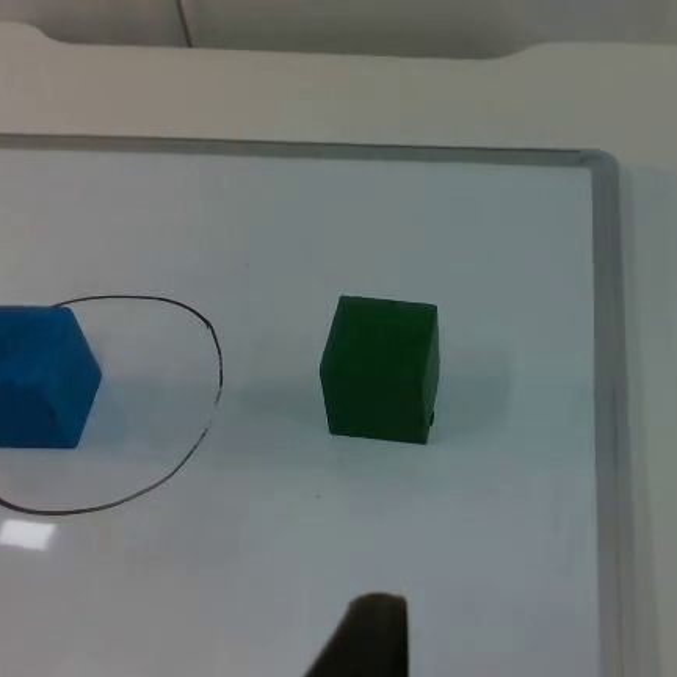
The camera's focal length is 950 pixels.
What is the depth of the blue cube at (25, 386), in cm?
46.5
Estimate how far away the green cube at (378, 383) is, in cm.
46.5
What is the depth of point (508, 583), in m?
0.42
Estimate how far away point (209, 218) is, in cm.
59.1
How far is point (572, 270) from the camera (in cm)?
54.7
